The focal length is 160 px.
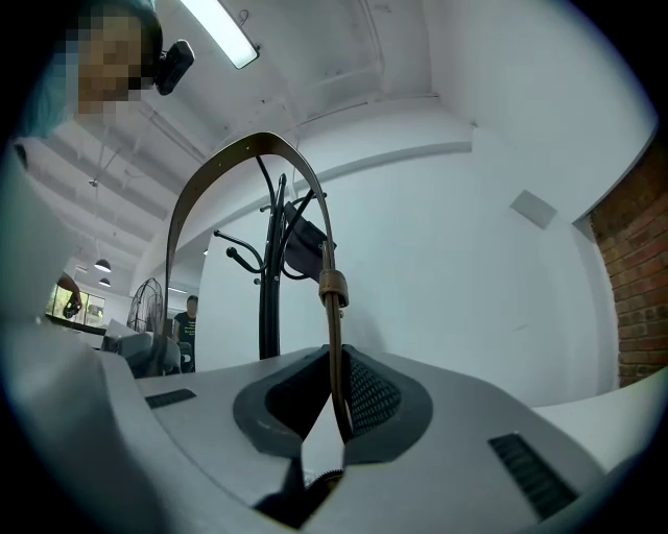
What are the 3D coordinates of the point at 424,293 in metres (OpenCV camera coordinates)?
(0.361, 0.110, 0.598)

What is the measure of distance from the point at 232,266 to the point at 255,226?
1.109 feet

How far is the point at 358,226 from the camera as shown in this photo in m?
0.796

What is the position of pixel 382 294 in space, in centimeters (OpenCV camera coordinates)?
(19.5, 11.9, 65.4)

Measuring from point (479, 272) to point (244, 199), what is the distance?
65.01 inches

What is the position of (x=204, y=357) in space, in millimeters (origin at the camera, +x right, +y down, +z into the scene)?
(-999, 681, 881)

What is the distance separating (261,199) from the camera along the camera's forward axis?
109.0 cm

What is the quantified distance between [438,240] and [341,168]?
74.0 centimetres

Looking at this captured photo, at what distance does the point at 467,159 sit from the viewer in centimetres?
70.9

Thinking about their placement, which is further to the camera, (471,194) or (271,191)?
(471,194)

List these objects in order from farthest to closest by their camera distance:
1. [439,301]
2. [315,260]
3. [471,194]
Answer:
[471,194] → [439,301] → [315,260]

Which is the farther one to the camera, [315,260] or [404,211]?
[404,211]

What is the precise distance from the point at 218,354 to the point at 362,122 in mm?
2092

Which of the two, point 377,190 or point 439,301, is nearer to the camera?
point 439,301

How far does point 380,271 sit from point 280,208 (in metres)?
0.481

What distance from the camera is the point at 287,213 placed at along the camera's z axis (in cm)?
45.4

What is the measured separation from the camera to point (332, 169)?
3.080 ft

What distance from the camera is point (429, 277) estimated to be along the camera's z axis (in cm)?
60.9

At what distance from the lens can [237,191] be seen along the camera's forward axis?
1.302 meters

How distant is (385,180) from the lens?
0.837m

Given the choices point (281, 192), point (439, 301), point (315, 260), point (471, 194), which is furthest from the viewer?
point (471, 194)

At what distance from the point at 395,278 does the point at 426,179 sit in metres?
0.609

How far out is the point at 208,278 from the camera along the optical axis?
3.643 ft
